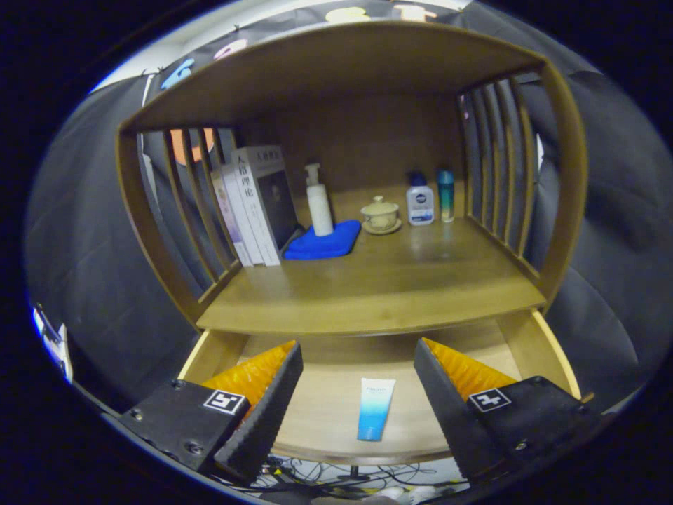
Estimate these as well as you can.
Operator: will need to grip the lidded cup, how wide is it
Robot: roughly 7.4 centimeters
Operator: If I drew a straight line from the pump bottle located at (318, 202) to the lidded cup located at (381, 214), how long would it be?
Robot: Roughly 14.4 centimeters.
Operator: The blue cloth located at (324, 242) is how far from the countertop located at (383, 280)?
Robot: approx 17.0 centimeters
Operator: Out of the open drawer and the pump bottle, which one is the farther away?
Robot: That's the pump bottle.
